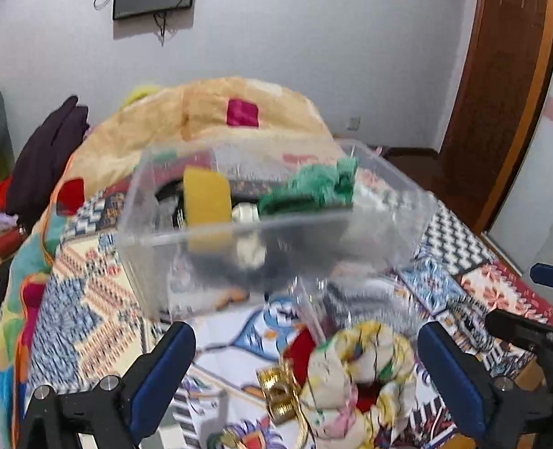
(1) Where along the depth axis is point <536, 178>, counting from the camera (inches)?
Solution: 30.7 inches.
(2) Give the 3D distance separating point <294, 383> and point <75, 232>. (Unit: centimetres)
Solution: 28.5 centimetres.
